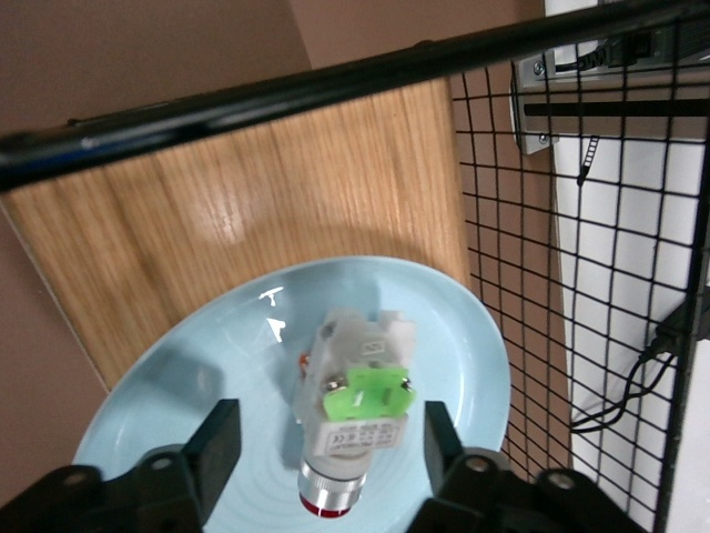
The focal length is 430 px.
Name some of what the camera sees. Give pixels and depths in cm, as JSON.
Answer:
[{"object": "button", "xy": [353, 418], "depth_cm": 14.6}, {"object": "plate", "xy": [210, 368], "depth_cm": 15.3}]

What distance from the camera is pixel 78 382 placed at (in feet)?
0.963

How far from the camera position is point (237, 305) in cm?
14.8

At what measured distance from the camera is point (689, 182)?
0.532m

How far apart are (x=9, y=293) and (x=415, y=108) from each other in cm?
26.6

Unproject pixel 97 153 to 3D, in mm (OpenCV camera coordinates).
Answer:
(-37, -17, 60)

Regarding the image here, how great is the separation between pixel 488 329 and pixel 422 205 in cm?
6.0

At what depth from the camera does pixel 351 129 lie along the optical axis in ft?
0.497

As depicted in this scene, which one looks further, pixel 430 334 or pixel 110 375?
pixel 430 334

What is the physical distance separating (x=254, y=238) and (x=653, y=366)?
2.270 feet

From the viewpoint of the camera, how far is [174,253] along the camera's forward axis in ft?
0.455

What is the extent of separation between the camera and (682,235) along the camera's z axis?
0.565 meters

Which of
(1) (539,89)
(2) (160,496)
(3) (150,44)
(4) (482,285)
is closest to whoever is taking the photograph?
(2) (160,496)

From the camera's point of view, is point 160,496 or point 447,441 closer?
point 160,496

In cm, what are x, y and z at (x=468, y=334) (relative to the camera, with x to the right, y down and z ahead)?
(4.9, 2.8, 19.1)

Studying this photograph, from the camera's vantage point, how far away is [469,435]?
21.7cm

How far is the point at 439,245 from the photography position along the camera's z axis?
0.185 metres

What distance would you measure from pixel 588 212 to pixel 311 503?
438 mm
